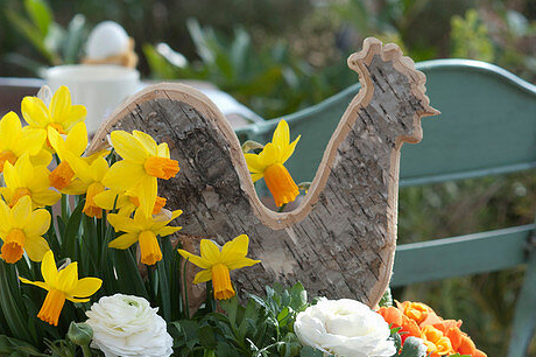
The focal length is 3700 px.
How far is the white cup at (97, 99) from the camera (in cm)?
245.5
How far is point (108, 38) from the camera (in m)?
2.595
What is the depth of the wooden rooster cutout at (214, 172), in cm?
183.4
